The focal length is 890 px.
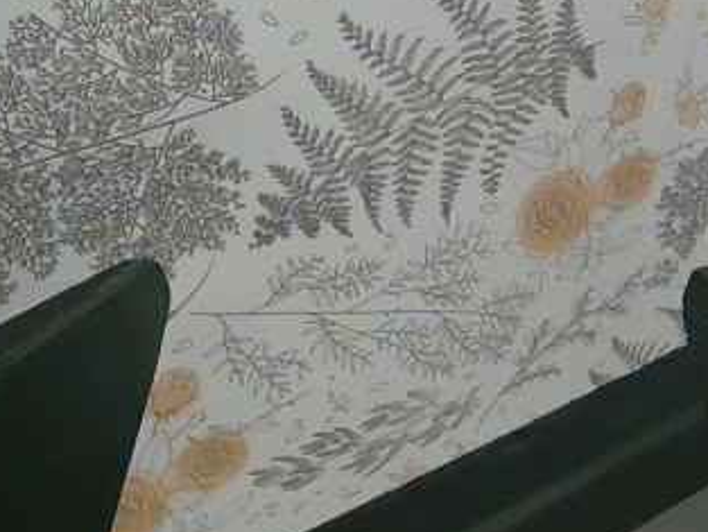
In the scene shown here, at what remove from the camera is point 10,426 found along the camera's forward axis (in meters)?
0.102

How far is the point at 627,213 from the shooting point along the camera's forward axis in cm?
40.3

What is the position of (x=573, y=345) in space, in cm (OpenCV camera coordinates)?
(10.7, 3.8, 42.9)

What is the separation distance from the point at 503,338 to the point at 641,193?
92mm

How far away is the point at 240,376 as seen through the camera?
35.2 cm

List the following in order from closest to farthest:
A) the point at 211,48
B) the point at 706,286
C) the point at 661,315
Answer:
1. the point at 706,286
2. the point at 211,48
3. the point at 661,315

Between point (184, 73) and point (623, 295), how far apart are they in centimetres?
24.7

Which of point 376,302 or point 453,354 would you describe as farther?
point 453,354

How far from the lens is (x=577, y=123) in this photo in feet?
1.194

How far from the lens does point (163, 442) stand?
35.2 centimetres

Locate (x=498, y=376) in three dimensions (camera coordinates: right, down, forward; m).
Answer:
(0.068, 0.051, 0.416)

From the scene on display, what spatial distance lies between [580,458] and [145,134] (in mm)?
300

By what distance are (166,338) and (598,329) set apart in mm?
213

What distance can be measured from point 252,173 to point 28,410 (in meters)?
0.211

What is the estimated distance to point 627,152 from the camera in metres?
0.385

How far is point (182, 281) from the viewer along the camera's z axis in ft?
1.054

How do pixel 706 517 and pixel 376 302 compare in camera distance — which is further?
pixel 706 517

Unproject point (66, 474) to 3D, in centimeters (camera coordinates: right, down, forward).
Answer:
(-3.6, 2.6, 11.8)

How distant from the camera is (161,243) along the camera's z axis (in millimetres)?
310

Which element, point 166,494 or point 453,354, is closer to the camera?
point 166,494

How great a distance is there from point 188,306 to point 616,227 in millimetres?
199

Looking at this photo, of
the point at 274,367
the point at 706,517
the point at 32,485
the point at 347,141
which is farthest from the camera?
the point at 706,517

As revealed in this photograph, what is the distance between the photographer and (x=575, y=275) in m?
0.406
